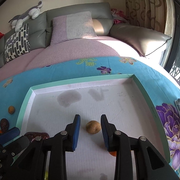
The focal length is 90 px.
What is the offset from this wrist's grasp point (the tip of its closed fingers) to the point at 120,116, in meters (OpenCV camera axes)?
(0.062, 0.009, 0.033)

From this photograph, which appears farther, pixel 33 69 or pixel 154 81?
pixel 33 69

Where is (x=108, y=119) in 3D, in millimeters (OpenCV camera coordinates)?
(37, 57, 158)

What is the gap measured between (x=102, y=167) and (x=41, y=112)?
176 mm

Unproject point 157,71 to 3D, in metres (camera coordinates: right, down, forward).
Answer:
(0.282, -0.082, 0.265)

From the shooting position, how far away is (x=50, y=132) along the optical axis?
0.469 ft

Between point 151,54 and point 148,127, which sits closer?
point 148,127

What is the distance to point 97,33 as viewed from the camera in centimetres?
71.6

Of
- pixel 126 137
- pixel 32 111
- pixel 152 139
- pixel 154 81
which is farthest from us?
pixel 154 81

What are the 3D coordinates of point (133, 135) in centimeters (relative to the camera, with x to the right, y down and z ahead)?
(8.4, 8.5, 12.8)

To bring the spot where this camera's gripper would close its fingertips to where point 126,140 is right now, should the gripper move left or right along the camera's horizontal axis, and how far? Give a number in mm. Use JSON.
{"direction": "right", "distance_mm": 33}

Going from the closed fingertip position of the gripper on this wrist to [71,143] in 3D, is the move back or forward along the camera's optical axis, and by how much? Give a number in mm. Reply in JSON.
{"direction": "back", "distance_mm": 59}

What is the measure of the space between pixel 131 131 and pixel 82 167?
11.2cm

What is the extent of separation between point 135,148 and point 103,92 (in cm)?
15.6

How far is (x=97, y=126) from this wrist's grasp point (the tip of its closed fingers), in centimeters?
2.1

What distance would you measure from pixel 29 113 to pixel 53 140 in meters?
0.167

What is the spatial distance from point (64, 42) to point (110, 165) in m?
0.740

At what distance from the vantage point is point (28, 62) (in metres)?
0.511

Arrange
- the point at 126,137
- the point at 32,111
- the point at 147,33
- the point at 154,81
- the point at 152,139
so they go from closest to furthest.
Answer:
the point at 126,137 < the point at 152,139 < the point at 32,111 < the point at 154,81 < the point at 147,33

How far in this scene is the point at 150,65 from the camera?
0.302m

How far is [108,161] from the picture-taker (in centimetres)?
10.2

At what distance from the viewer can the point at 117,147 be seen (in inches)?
2.47

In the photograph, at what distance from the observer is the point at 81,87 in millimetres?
220

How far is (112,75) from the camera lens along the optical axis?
0.208 meters

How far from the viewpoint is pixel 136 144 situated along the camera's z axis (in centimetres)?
6.0

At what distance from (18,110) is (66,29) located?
69.3 cm

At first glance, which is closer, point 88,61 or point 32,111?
point 32,111
